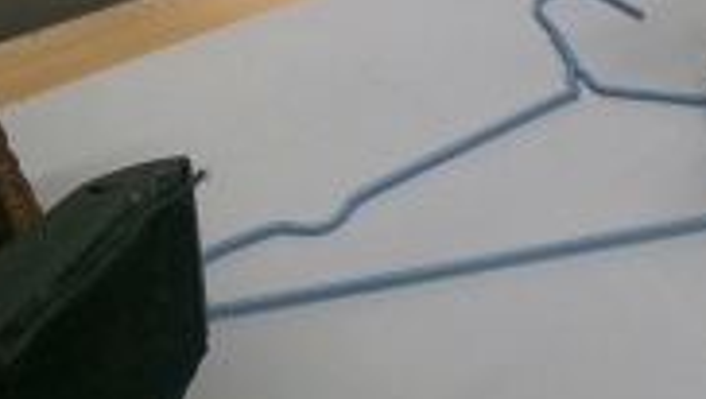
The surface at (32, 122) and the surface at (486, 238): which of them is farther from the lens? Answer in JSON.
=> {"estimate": "surface at (32, 122)"}
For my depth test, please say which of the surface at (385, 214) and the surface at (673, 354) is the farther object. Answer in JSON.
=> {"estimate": "surface at (385, 214)"}
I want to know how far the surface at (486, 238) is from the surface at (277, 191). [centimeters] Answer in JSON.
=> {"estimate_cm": 9.6}
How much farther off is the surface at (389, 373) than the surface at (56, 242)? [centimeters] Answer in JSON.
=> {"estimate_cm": 22.7}
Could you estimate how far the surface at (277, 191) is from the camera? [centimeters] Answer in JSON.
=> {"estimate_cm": 38.1}
